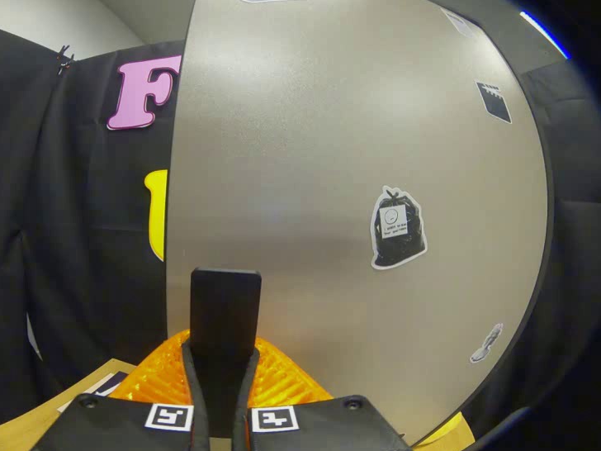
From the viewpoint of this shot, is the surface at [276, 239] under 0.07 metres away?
no
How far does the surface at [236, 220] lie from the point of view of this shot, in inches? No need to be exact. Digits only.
6
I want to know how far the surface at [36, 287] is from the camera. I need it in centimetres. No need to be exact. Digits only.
61
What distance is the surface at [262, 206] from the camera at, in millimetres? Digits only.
158
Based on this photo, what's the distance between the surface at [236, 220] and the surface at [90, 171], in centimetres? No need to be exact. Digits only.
92
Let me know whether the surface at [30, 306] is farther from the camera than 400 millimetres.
yes
